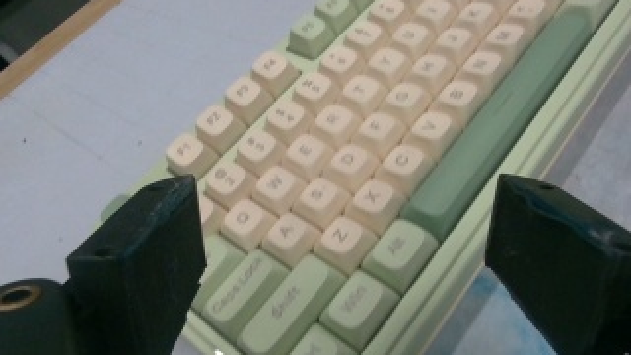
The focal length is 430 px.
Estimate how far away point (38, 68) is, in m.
0.38
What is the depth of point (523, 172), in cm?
15.5
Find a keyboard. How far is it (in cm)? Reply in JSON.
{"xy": [420, 93], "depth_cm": 17.5}
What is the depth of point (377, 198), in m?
0.15
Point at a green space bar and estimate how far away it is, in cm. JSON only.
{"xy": [446, 194], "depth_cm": 15.0}
